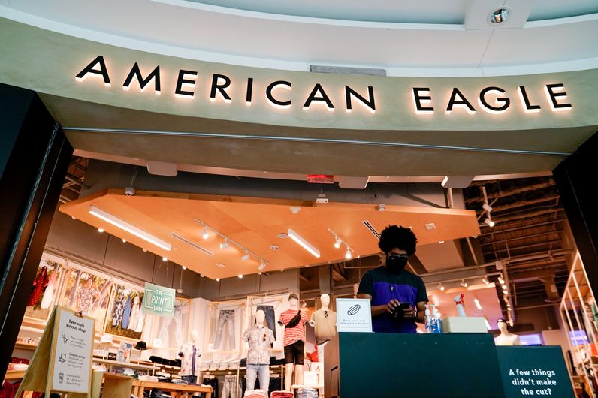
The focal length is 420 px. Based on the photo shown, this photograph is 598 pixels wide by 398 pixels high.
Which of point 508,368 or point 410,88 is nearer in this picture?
point 508,368

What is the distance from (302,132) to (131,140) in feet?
4.93

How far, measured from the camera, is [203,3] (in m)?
3.69

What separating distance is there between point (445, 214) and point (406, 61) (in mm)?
3486

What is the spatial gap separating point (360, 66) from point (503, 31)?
1.30 metres

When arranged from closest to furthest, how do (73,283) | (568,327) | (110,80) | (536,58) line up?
(110,80) → (536,58) → (73,283) → (568,327)

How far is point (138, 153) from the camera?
3.88m

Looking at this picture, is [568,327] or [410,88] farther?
[568,327]

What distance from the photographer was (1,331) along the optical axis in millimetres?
2821

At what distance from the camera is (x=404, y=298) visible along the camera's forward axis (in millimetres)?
3189

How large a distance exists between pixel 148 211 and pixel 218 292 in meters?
6.01

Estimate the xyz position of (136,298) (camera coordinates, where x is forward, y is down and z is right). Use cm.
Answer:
(1026, 244, -399)

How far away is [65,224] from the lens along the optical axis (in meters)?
8.85

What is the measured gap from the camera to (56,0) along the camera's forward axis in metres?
3.53

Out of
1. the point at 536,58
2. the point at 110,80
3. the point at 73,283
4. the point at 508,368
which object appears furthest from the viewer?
the point at 73,283

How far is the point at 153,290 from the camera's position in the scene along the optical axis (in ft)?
28.5

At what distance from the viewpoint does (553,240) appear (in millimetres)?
11900

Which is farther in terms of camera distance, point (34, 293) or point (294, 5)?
point (34, 293)

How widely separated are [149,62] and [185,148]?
0.78 m

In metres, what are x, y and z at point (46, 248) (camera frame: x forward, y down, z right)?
(8.22, 0.98, -4.95)

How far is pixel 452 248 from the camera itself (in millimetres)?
10000

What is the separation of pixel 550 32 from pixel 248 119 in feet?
9.32

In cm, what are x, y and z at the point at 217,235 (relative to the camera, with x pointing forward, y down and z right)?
(805, 70, -157)
